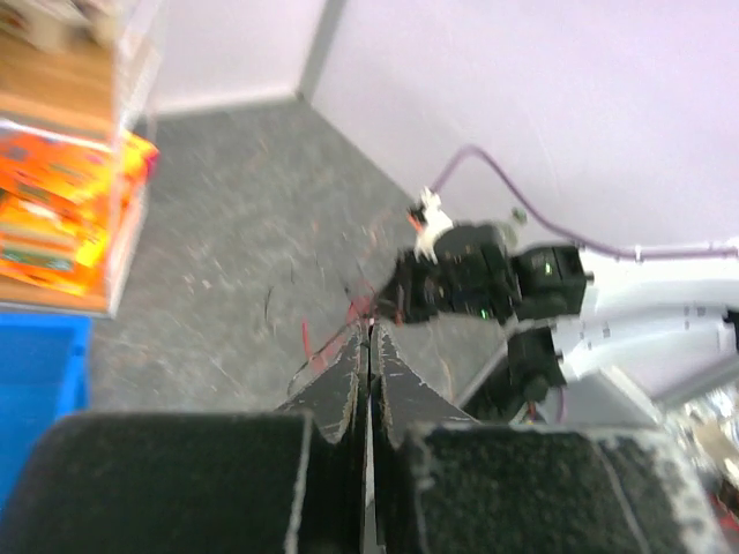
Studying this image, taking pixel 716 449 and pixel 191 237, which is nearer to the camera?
pixel 191 237

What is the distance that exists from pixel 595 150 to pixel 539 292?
40.6cm

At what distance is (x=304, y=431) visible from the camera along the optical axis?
0.118 feet

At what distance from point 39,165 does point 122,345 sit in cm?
20.8

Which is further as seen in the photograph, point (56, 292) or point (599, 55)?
point (599, 55)

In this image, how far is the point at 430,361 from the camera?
698 mm

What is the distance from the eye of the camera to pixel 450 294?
52.3cm

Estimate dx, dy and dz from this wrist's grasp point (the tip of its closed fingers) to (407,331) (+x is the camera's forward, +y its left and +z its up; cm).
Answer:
(56.8, -5.0, -6.5)

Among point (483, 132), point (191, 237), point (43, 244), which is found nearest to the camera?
point (43, 244)

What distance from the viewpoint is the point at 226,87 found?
903mm

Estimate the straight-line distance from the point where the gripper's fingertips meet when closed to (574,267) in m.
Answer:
0.394

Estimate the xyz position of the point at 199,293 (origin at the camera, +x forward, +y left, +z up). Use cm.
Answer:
(60.5, 23.8, -2.1)

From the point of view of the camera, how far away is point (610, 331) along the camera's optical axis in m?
0.558

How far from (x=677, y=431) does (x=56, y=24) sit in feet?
3.495

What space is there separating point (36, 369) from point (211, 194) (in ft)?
1.232

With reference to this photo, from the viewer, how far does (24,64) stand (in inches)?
15.01

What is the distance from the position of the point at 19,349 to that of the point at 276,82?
781 millimetres

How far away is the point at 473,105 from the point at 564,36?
0.188m

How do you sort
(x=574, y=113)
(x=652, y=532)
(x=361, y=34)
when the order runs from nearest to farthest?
(x=652, y=532) → (x=574, y=113) → (x=361, y=34)

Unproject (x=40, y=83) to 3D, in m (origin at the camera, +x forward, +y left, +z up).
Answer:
(0.374, 0.280, 0.163)

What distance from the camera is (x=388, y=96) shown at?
3.132 feet

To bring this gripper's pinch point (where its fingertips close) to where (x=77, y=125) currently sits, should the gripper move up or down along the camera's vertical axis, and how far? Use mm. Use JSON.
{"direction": "up", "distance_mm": 144}

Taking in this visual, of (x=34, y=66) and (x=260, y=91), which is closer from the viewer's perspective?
(x=34, y=66)

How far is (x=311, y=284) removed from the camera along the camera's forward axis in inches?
27.42

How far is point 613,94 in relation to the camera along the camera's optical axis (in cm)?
70.5

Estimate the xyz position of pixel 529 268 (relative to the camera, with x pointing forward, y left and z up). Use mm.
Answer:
(488, -165, 11)

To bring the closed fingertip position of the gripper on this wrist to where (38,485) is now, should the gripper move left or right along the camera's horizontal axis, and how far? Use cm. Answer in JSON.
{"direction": "left", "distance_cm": 2.1}
